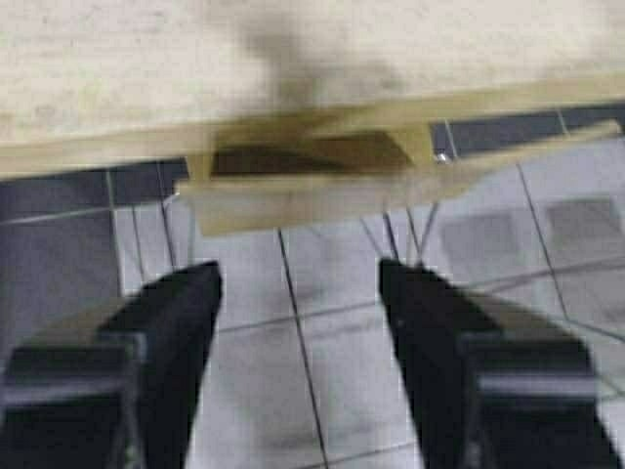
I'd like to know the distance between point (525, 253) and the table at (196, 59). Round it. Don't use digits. Ninety-six centimetres
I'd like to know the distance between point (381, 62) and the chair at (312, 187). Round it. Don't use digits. Sixteen centimetres
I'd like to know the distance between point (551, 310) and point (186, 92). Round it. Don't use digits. One hundred centimetres
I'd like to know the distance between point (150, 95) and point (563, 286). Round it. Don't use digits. One hundred four centimetres
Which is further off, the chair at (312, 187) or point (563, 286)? Point (563, 286)
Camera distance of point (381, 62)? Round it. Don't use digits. Sixty-seven centimetres
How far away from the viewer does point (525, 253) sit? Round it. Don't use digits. One hundred thirty-nine centimetres
